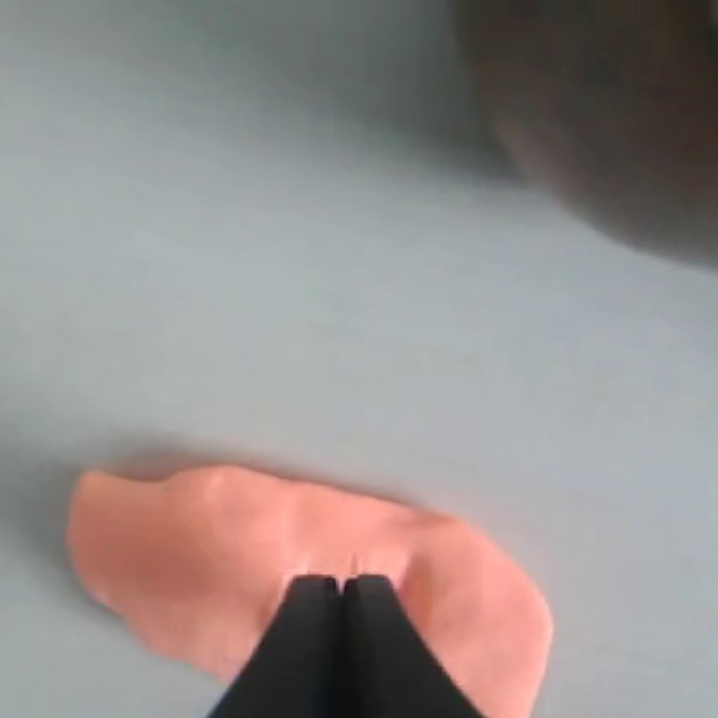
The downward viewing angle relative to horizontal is 80°.
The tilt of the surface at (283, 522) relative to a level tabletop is 32°.
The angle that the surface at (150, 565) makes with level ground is 9°.
